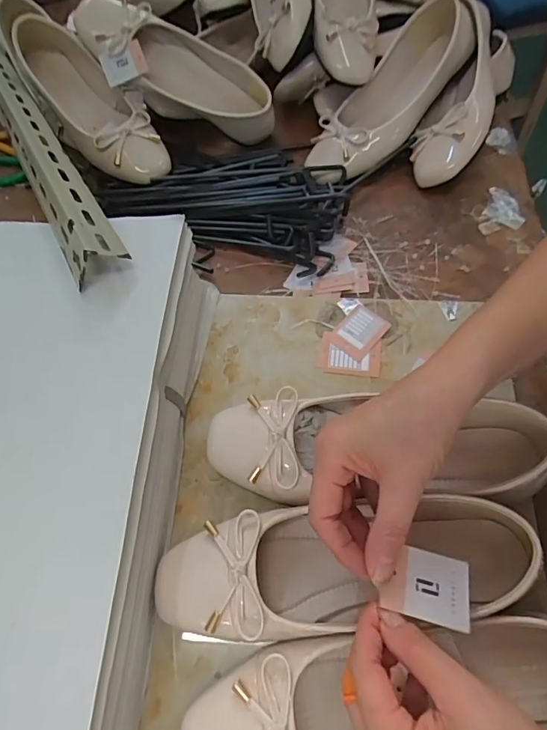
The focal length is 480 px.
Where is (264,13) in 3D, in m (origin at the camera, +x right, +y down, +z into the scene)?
(-0.012, -0.468, 0.626)

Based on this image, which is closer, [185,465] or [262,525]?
[262,525]

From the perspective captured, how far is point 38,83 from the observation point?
21.80 inches

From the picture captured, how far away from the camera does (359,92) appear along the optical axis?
21.52 inches

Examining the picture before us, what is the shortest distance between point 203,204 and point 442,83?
29.5 centimetres

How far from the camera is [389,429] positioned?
0.906 ft

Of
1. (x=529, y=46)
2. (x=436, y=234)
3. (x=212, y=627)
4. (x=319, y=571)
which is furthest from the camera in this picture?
(x=529, y=46)

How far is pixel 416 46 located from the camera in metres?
0.542

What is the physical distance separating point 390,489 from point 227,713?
170 millimetres

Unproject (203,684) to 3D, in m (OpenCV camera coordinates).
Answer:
(-0.047, 0.214, 0.325)

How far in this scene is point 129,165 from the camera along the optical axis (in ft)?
1.782

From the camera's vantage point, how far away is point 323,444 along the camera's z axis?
11.13 inches

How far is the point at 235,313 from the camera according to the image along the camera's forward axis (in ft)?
1.510

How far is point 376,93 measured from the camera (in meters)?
0.558

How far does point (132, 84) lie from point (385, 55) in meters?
0.294

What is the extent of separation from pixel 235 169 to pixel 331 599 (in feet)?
1.454

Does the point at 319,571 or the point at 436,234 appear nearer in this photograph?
the point at 319,571

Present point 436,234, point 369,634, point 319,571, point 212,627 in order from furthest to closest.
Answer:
point 436,234
point 319,571
point 212,627
point 369,634

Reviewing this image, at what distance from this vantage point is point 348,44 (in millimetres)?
518

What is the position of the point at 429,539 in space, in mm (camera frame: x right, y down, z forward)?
(107, 120, 333)

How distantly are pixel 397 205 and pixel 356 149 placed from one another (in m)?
0.079

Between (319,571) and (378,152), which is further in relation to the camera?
(378,152)
